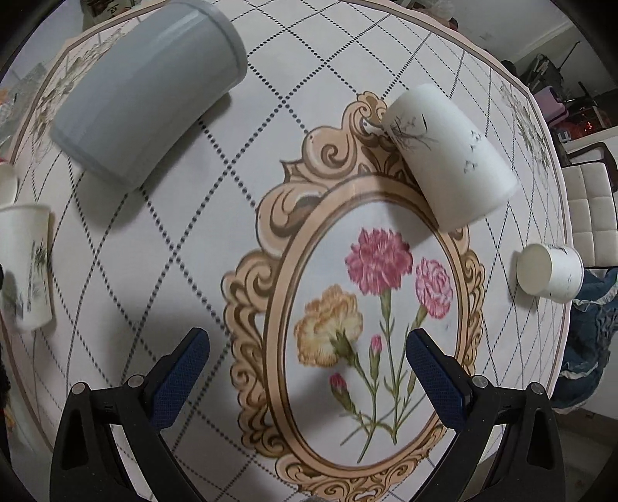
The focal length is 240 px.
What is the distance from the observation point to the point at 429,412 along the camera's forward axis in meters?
0.162

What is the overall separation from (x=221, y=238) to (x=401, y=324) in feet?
0.434

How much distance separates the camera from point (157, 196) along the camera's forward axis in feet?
0.416

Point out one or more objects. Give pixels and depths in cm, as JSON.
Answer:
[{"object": "flower medallion", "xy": [367, 294], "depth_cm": 15.0}]

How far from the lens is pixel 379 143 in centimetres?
15.4

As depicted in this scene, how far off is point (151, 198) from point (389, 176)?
16.3cm

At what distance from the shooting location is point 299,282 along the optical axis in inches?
5.62

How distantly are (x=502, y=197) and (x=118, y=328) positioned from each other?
254 mm

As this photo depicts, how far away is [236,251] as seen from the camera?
0.136 meters

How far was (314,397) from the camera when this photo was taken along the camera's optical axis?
0.144m

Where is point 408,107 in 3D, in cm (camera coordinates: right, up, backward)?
(6.1, 9.5, -11.3)

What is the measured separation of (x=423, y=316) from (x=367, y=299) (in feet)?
0.165

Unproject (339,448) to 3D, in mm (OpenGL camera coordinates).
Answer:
(26, -150, -147)

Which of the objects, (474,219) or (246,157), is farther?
(246,157)

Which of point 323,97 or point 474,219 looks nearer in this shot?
point 474,219

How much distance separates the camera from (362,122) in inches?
5.96

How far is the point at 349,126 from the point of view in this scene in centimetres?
15.0
